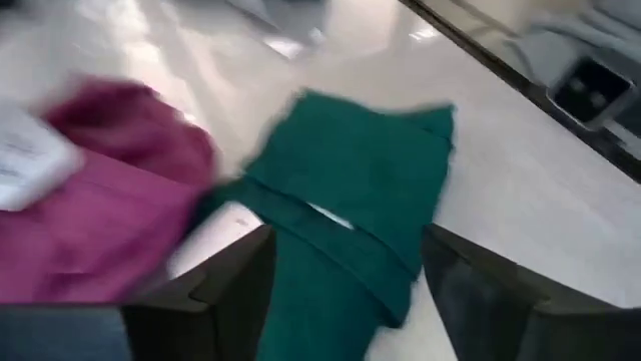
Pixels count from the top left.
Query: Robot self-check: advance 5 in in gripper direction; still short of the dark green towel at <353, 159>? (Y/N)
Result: N
